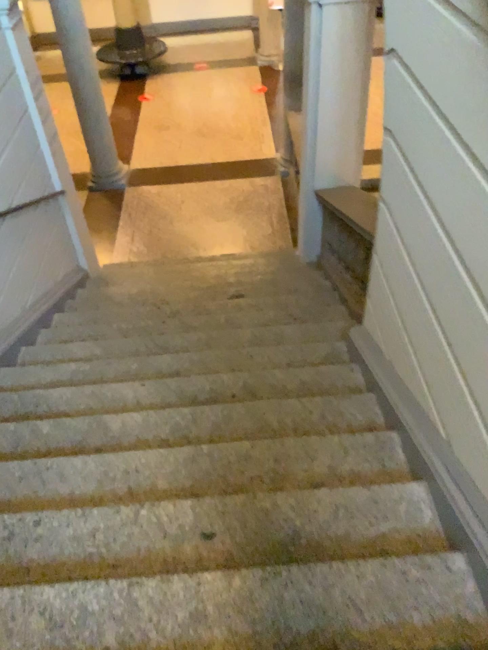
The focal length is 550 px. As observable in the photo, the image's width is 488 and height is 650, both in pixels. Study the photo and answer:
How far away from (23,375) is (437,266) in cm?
257

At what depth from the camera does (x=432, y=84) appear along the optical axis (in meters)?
1.89

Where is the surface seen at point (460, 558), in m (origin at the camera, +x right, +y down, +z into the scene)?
(0.68, 0.75, 1.70)

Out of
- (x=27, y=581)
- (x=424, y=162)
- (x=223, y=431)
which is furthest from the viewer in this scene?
(x=223, y=431)

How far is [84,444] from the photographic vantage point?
2586 mm

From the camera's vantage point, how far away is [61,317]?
4.41 m

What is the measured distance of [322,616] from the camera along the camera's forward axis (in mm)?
1578

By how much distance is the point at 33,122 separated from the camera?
160 inches

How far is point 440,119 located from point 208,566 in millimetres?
1696

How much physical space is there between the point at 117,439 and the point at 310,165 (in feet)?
10.2

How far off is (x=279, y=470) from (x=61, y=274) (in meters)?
3.04

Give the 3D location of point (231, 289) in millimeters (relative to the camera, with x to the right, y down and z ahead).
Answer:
(-103, -256, 4855)

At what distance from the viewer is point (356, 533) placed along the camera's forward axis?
75.2 inches

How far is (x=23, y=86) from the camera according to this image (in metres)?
3.97

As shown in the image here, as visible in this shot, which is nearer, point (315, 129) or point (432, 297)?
point (432, 297)

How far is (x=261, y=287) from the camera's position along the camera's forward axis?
4.87 m

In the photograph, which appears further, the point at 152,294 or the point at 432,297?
the point at 152,294

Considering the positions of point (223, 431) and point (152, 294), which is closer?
point (223, 431)

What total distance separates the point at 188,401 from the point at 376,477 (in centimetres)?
114

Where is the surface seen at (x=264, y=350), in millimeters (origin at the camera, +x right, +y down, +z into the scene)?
(139, 208, 3520)

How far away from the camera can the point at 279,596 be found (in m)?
1.65

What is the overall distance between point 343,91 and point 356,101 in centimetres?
16

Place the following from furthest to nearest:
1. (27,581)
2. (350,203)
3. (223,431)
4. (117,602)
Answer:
(350,203), (223,431), (27,581), (117,602)
